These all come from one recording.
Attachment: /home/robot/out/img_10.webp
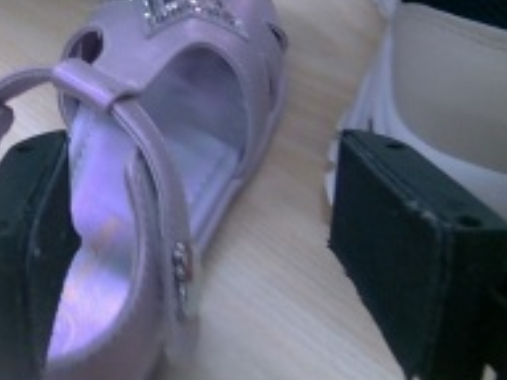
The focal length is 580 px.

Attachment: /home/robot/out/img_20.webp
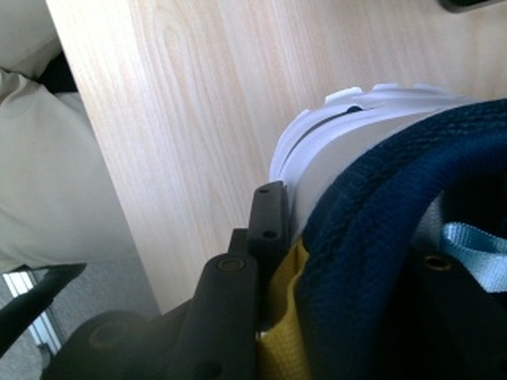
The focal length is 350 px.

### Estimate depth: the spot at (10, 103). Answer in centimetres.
38.3 centimeters

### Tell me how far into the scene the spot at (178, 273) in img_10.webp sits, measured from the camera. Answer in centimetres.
12.1 centimeters

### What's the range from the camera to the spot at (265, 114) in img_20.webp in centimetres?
22.3 centimeters

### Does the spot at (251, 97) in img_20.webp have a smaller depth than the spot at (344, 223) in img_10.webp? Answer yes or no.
no

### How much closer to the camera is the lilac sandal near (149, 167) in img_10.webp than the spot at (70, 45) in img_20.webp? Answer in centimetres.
11.3 centimeters

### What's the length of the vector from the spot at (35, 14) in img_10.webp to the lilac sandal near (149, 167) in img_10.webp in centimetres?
15.0 centimeters

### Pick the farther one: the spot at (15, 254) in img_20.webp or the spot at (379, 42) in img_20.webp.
the spot at (15, 254) in img_20.webp

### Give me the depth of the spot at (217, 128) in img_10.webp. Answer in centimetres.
18.5 centimeters

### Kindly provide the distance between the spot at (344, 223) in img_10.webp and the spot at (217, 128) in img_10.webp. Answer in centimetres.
9.1 centimeters

